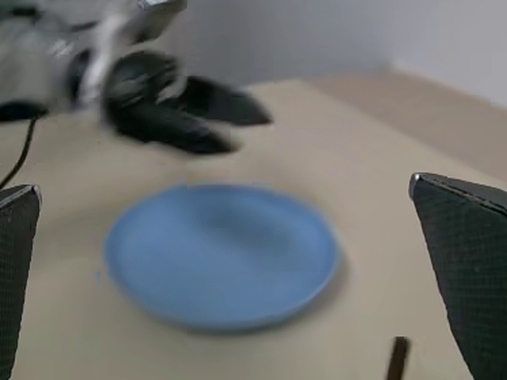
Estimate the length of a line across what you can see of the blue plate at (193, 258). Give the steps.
True size: about 17.6 cm
Edge pixels: (107, 258), (338, 258)
Size in pixels = 338 - 107 = 231 px
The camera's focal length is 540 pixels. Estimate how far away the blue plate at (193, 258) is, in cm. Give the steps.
Distance from the camera = focal length * true size / size in pixels = 540 * 17.6 / 231 = 41.1 cm
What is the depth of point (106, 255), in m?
0.414
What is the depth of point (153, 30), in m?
0.401
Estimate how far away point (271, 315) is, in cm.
35.6
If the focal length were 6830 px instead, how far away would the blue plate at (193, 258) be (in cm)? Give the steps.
Distance from the camera = focal length * true size / size in pixels = 6830 * 17.6 / 231 = 520.4 cm
